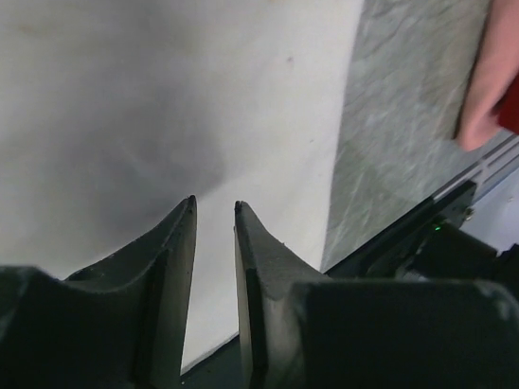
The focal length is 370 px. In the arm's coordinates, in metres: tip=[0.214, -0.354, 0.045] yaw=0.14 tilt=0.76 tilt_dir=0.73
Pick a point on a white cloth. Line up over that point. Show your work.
White cloth: at (116, 76)
Spot straight below the gripper: (180, 181)
Offset right in the image ≈ -0.022 m
Offset up in the image ≈ 0.051 m
Image right, in the arm's axes = (cos(yaw), sin(yaw)) = (cos(0.14), sin(0.14)) = (0.990, 0.140)
Image up, in the arm's axes = (-sin(yaw), cos(yaw)) = (-0.140, 0.990)
Move = offset right × image right + offset up × image up = -0.022 × (0.990, 0.140) + 0.051 × (-0.140, 0.990) = (-0.029, 0.047) m
Target = tip + move = (0.214, -0.354) + (-0.029, 0.047) = (0.185, -0.307) m
Distance to move = √((-0.029)² + 0.047²) = 0.055 m
Lined up before the move (within 0.02 m)? 0.055 ≥ 0.02, so no
